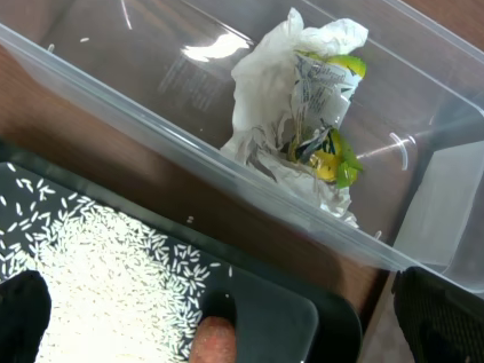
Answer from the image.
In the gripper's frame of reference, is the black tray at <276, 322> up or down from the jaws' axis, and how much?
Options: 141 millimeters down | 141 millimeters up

141 millimeters down

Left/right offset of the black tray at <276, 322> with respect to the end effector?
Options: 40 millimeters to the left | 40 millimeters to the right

40 millimeters to the right

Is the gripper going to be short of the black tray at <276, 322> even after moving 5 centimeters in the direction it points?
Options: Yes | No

Yes

